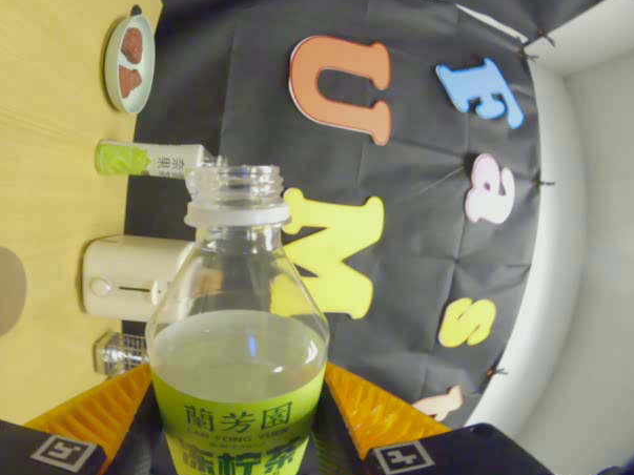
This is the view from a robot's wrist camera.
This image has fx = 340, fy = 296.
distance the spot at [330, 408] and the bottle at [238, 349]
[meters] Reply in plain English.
Going straight from the spot at [330, 408] to the bottle at [238, 349] covers 0.05 meters.

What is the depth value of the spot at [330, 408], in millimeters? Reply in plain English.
The distance between the lens and the spot at [330, 408] is 111 millimeters.

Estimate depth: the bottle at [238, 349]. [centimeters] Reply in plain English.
The camera sees the bottle at [238, 349] at a depth of 10 centimeters.

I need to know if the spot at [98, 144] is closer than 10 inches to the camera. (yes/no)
No.

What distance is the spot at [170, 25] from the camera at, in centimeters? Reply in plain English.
Seen from the camera, the spot at [170, 25] lies at a depth of 60 centimeters.

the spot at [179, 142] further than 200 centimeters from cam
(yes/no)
No.

